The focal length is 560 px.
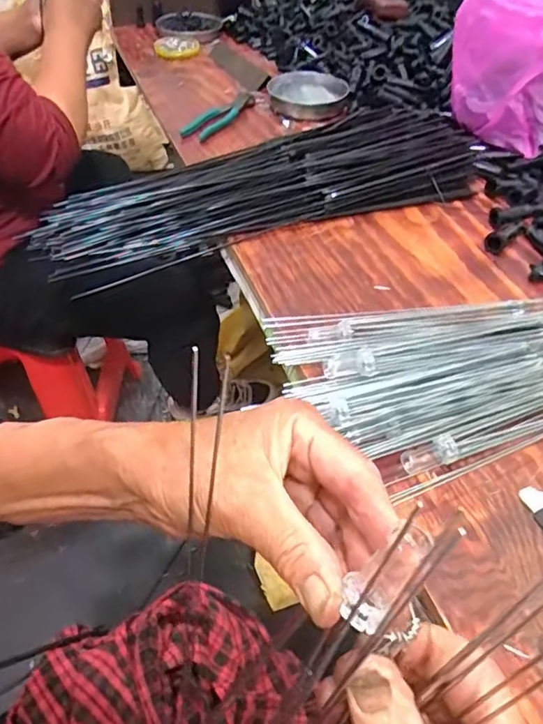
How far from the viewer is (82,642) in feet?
1.58

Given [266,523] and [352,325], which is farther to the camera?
[352,325]

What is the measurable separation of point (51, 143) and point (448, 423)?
0.59m

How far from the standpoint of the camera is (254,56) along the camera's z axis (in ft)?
3.50

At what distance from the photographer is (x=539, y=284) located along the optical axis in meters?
0.60

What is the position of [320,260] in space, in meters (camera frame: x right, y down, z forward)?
(0.056, -0.115, 0.630)

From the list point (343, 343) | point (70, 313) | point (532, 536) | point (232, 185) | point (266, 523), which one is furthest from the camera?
point (70, 313)

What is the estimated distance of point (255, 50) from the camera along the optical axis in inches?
42.53

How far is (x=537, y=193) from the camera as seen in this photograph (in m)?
0.70

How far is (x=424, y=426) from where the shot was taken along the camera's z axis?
0.45 m

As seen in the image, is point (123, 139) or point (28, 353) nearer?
point (28, 353)

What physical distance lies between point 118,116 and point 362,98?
1420mm

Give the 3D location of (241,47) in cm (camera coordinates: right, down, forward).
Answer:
(-5.8, -61.8, 109.3)

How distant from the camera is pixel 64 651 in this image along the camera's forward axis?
0.47 metres

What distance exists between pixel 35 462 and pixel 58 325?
2.208 feet

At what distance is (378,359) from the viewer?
1.588 feet

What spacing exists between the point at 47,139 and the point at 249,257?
0.31 metres

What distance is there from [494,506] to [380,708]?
0.26 m

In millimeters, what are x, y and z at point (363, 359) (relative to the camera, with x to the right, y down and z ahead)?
(80, -2, 485)

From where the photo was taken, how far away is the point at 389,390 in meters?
0.47

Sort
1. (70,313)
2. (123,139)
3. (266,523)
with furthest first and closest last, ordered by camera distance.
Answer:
1. (123,139)
2. (70,313)
3. (266,523)

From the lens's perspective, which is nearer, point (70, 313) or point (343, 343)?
point (343, 343)

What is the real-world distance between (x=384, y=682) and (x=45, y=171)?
731 millimetres
